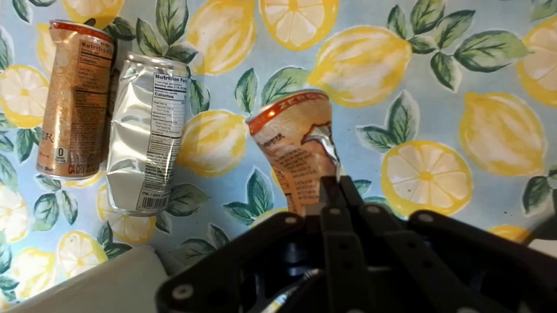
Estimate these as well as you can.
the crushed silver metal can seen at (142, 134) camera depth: 30.4 cm
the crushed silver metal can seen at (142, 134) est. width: 6.5 cm
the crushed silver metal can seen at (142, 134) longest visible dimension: 15.3 cm
